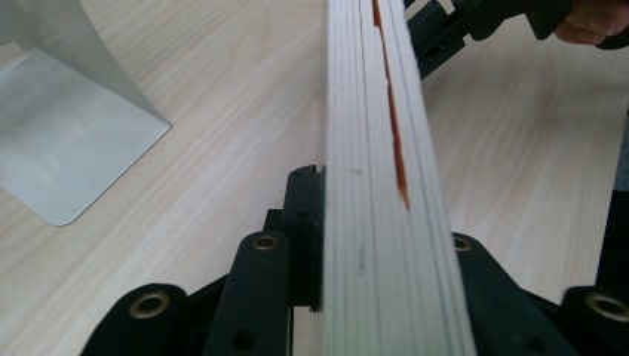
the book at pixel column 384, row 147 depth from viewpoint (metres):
0.071
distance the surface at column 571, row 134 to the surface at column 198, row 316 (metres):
0.250
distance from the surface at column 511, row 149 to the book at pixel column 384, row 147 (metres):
0.173
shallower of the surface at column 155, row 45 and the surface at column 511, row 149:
surface at column 511, row 149
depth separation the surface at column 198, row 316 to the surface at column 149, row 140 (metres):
0.134
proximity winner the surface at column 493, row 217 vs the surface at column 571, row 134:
surface at column 493, row 217
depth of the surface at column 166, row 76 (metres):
0.229
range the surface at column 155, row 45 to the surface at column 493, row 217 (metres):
0.263
